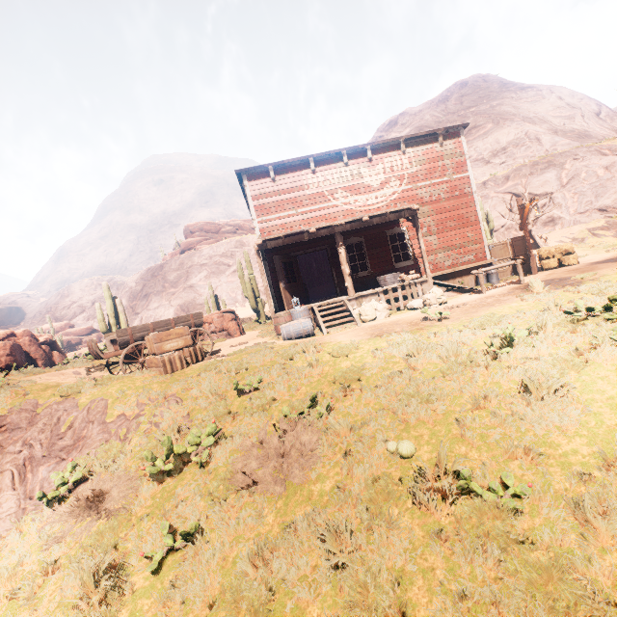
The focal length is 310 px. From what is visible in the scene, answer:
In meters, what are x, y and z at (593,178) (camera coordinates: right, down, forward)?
(21.20, -9.65, 22.95)

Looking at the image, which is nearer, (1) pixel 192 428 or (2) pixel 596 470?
(2) pixel 596 470

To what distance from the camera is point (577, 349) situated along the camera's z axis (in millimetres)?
4789

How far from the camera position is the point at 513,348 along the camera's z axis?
5363 millimetres

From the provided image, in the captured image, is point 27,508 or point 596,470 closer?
point 596,470

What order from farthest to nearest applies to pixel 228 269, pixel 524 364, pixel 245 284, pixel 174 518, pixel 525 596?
pixel 228 269
pixel 245 284
pixel 524 364
pixel 174 518
pixel 525 596

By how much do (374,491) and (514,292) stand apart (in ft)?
28.9

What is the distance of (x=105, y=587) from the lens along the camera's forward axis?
3537 millimetres

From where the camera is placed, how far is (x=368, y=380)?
599 centimetres

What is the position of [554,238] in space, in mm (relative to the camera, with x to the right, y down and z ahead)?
(15445, -4383, 19344)

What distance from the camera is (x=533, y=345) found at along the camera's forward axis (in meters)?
5.26

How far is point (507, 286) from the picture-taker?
11.6 metres

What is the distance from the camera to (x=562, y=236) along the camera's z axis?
63.1 feet

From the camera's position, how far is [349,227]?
1146 centimetres

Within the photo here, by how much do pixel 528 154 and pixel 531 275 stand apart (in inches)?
1131

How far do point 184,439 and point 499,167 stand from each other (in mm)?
42358

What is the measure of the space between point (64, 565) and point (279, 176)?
1303 centimetres

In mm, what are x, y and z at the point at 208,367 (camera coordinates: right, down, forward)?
(-2603, 1547, 8047)

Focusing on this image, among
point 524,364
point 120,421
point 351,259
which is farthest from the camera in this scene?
point 351,259

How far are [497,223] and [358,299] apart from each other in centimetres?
2220

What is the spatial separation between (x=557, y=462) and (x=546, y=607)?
1497 millimetres

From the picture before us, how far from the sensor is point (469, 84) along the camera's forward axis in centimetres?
5097
